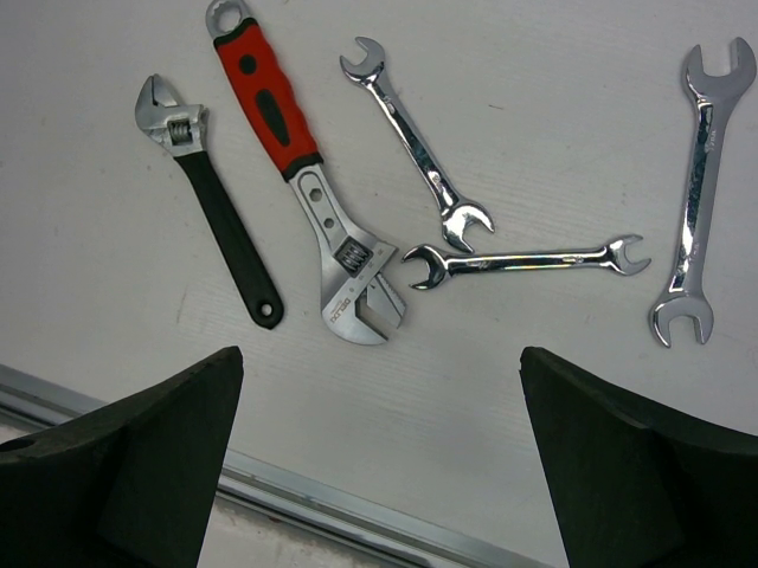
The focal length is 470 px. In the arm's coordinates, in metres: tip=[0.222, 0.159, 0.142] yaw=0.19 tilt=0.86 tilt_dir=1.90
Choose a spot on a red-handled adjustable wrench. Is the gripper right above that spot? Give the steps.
Red-handled adjustable wrench: pixel (353, 257)
Spot straight below the gripper: (418, 326)
Gap right in the image ~ -0.040 m
Gap up in the image ~ 0.044 m
Image right, in the arm's axes = (cos(yaw), sin(yaw)) = (cos(0.19), sin(0.19)) = (0.982, 0.189)
Image up, in the arm's axes = (-sin(yaw), cos(yaw)) = (-0.189, 0.982)
Move = gap right * image right + gap up * image up = -0.040 * (0.982, 0.189) + 0.044 * (-0.189, 0.982) = (-0.048, 0.036) m
Target = tip + move = (0.222, 0.159) + (-0.048, 0.036) = (0.174, 0.195) m
Length of the move = sqrt((-0.048)**2 + 0.036**2) = 0.060 m
Lined up (within 0.02 m)? 0.060 >= 0.02, so no
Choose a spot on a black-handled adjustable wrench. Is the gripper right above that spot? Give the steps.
Black-handled adjustable wrench: pixel (172, 123)
Spot straight below the gripper: (418, 326)
Gap right in the image ~ -0.164 m
Gap up in the image ~ 0.136 m
Image right, in the arm's axes = (cos(yaw), sin(yaw)) = (cos(0.19), sin(0.19)) = (0.982, 0.189)
Image up, in the arm's axes = (-sin(yaw), cos(yaw)) = (-0.189, 0.982)
Move = gap right * image right + gap up * image up = -0.164 * (0.982, 0.189) + 0.136 * (-0.189, 0.982) = (-0.187, 0.103) m
Target = tip + move = (0.222, 0.159) + (-0.187, 0.103) = (0.035, 0.262) m
Length of the move = sqrt((-0.187)**2 + 0.103**2) = 0.213 m
Lined up (within 0.02 m)? 0.213 >= 0.02, so no
